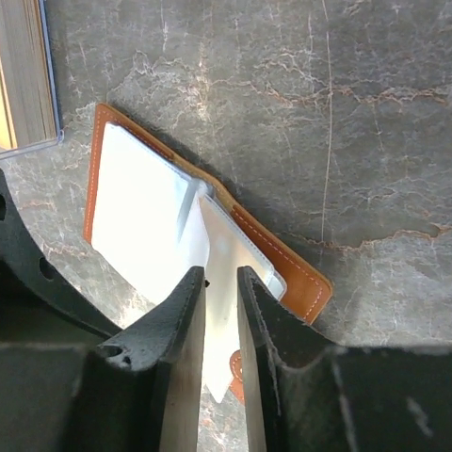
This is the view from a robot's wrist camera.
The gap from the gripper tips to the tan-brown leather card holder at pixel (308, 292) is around 48 millimetres.
